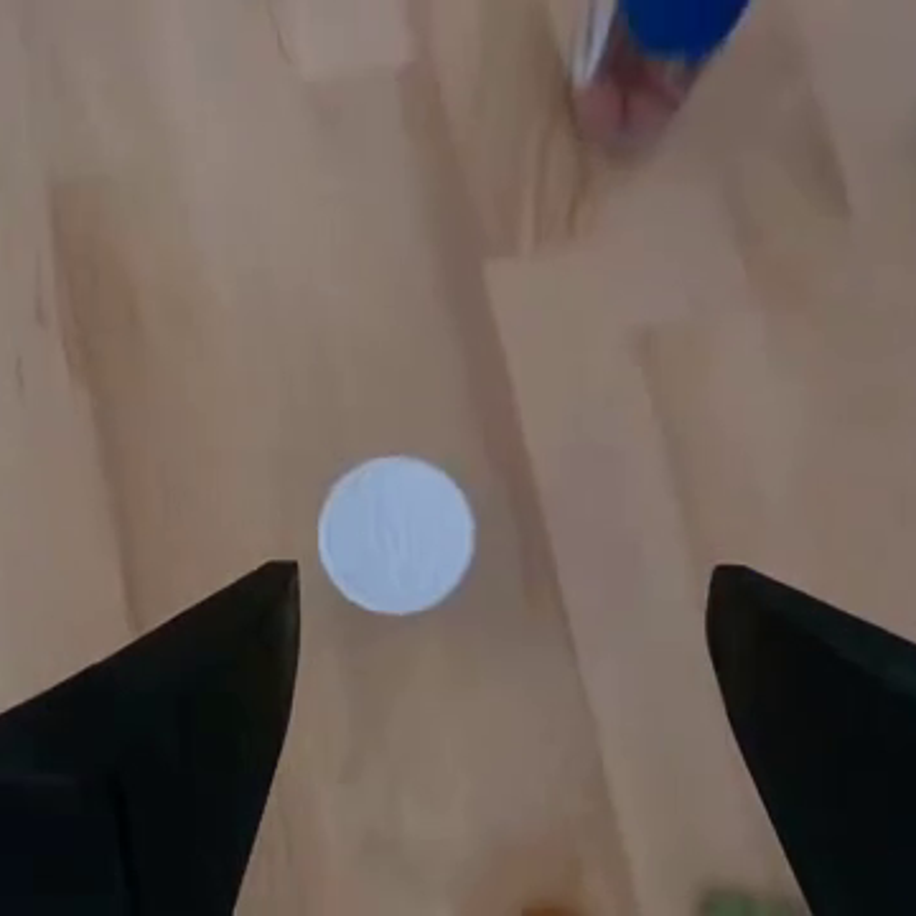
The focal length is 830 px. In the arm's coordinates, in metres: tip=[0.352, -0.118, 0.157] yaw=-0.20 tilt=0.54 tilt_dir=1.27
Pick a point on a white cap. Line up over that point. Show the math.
White cap: at (398, 533)
Spot straight below the gripper: (449, 616)
Error right in the image ≈ -0.017 m
Error up in the image ≈ 0.019 m
Image right, in the arm's axes = (cos(yaw), sin(yaw)) = (cos(-0.20), sin(-0.20)) = (0.980, -0.199)
Image up, in the arm's axes = (-sin(yaw), cos(yaw)) = (0.199, 0.980)
Move = error right × image right + error up × image up = -0.017 × (0.980, -0.199) + 0.019 × (0.199, 0.980) = (-0.013, 0.022) m
New position = tip + move = (0.352, -0.118) + (-0.013, 0.022) = (0.339, -0.096) m
Length of the move = √((-0.013)² + 0.022²) = 0.026 m
Lined up before moving (within 0.02 m)? 0.026 ≥ 0.02, so no
